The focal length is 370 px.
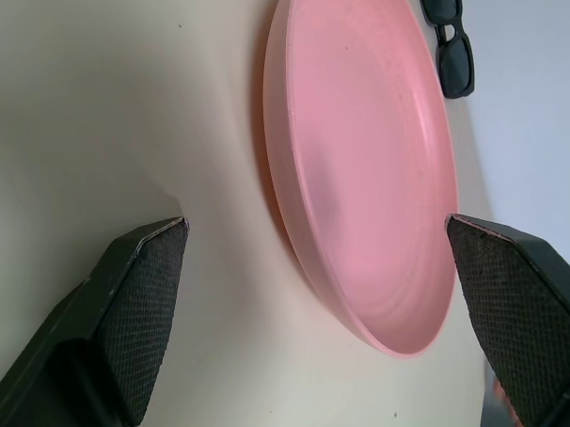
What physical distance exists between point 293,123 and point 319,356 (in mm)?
101

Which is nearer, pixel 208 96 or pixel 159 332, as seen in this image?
pixel 159 332

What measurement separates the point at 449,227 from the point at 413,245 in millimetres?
140

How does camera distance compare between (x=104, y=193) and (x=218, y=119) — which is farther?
(x=218, y=119)

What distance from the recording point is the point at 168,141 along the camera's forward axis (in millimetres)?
106

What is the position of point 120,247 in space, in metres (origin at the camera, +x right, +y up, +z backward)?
(-0.032, -0.007, -0.071)

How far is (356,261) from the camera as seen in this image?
0.18 meters

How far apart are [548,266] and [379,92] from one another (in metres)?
0.18

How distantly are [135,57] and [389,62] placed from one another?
18.1 cm

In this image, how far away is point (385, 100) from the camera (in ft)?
0.76

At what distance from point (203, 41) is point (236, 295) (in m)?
0.09

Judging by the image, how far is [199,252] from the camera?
10.9 centimetres

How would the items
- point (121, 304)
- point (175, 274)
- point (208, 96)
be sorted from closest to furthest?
point (121, 304)
point (175, 274)
point (208, 96)

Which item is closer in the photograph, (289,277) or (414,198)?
(289,277)

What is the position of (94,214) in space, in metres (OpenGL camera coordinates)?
(-0.046, 0.000, -0.087)

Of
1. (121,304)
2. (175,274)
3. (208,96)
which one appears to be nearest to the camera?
(121,304)

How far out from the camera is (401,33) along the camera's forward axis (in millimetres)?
235

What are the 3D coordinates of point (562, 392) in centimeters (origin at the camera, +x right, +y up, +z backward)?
(4.7, -3.0, -6.4)

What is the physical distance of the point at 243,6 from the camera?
143mm

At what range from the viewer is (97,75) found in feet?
0.30

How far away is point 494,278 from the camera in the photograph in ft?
0.26

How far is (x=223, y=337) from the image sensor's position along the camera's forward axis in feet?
0.37

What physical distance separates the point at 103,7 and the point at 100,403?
95 mm
